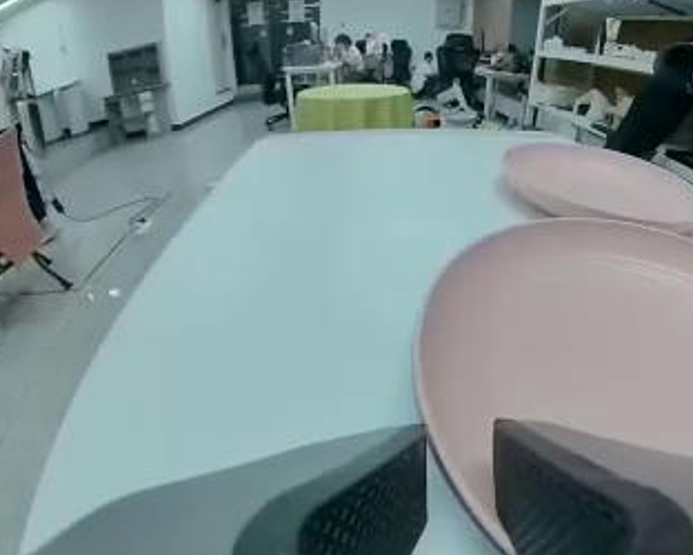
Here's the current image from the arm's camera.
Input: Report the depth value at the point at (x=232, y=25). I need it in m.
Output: 5.999 m
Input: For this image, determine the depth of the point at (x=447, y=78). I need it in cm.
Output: 349.1 cm
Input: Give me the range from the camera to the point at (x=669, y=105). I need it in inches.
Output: 30.3 in
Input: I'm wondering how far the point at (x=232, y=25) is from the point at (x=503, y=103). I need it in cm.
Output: 560.4 cm
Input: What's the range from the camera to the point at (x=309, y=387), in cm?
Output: 18.5 cm
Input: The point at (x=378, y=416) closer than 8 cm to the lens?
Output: no
